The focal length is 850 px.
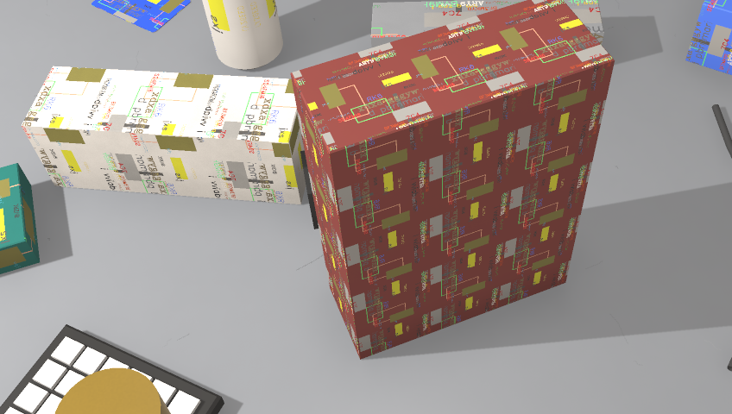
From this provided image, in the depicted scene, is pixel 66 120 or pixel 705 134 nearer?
pixel 66 120

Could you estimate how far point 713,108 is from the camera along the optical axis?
689 mm

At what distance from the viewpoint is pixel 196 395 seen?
0.551m

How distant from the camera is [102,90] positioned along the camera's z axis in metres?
0.648

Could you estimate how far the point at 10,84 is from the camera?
0.769 metres

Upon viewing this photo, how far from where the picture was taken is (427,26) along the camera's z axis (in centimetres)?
71.6

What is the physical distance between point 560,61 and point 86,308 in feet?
1.251

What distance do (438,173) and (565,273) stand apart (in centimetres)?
18.3

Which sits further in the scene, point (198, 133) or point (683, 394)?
point (198, 133)

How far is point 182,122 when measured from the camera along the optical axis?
622 millimetres

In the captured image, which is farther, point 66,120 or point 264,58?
point 264,58

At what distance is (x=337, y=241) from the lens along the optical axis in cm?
48.8

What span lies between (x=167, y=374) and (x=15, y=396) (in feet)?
0.330

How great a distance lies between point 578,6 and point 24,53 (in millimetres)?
506

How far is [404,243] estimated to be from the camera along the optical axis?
48.9 centimetres

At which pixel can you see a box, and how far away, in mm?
[169, 134], 616 mm

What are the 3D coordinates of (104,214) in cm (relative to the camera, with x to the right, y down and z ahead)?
(-20.6, 0.6, 66.8)

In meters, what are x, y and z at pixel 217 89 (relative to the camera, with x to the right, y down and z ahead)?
(-0.113, -0.089, 0.641)
